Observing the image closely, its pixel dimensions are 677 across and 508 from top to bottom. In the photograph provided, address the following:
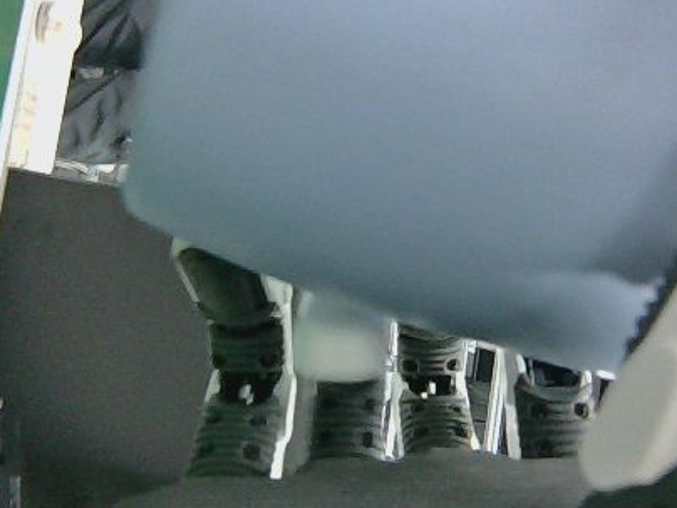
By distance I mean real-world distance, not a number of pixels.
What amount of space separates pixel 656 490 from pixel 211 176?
0.206ft

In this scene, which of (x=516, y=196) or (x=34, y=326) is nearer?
(x=516, y=196)

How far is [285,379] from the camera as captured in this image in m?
0.17

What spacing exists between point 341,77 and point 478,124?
1.7cm

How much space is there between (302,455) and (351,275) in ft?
0.30

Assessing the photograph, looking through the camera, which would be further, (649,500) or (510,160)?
(510,160)

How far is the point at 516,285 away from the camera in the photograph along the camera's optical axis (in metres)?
0.10

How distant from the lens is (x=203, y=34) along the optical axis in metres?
0.10

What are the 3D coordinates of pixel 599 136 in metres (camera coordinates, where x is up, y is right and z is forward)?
(0.013, 0.030, 0.088)

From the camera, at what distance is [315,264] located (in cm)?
10.4

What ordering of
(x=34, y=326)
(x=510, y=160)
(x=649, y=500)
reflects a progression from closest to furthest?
(x=649, y=500) < (x=510, y=160) < (x=34, y=326)

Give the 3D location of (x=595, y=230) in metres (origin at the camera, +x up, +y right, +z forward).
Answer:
(0.003, 0.030, 0.091)

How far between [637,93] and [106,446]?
530 millimetres

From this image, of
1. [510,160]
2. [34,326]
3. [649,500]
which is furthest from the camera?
[34,326]

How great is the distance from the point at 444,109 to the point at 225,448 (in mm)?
100

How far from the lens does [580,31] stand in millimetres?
88

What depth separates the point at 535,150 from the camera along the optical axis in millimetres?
89

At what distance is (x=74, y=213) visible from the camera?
0.55 meters

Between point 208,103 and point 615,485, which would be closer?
point 615,485

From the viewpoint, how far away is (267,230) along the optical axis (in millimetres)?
102

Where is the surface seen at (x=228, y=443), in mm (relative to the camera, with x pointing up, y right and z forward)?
(-40, -23, 164)

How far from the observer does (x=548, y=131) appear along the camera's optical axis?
0.09 m

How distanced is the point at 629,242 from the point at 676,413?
26mm
